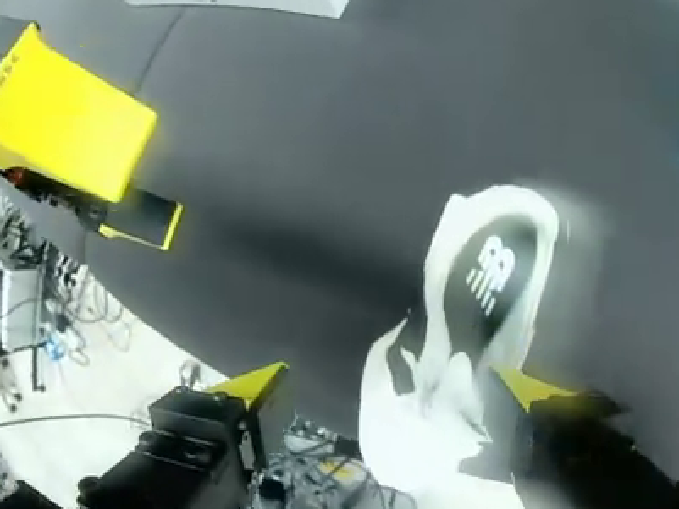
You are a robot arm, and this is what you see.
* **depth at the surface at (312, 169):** 13 in.
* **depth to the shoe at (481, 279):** 10 in.
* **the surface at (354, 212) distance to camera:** 13 in.
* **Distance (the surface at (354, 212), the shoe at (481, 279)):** 5 in.
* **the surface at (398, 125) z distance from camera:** 13 in.
